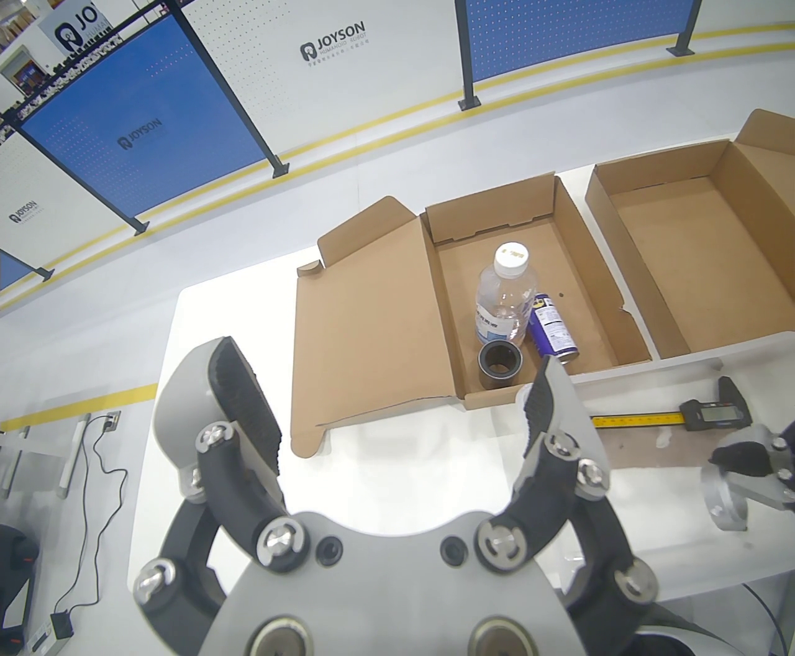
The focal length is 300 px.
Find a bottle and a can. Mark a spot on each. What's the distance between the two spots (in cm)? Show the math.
Bottle: pixel (509, 283), depth ≈ 29.0 cm
Can: pixel (550, 335), depth ≈ 37.1 cm
Gap in the image plane ≈ 9.7 cm
Depth gap = 37.1 − 29.0 = 8.1 cm
Total distance = √(gap in the image plane² + depth gap²) = √(9.7² + 8.1²) = 12.6 cm
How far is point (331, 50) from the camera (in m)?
1.717
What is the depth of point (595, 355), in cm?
38.7
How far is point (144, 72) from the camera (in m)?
1.666
